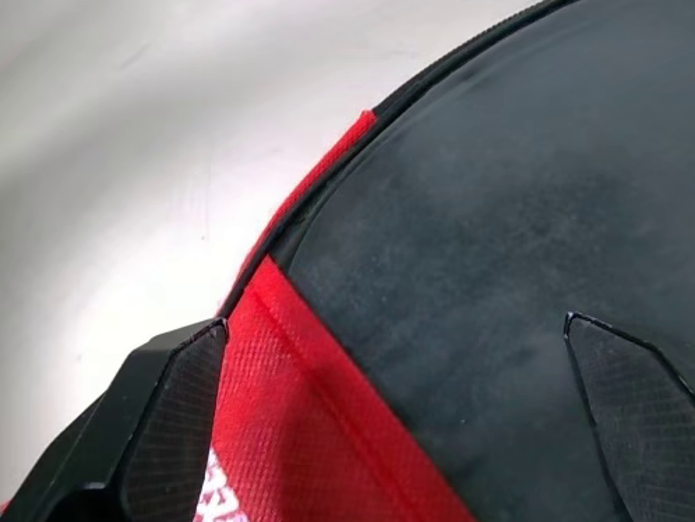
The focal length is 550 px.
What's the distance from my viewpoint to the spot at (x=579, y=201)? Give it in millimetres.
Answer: 126
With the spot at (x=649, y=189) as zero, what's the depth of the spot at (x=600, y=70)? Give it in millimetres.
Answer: 24
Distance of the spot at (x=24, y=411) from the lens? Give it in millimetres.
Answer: 170
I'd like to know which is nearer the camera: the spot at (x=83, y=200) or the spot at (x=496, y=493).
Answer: spot at (x=496, y=493)
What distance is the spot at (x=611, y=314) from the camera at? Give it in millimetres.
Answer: 110
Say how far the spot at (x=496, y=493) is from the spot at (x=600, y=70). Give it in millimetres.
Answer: 110
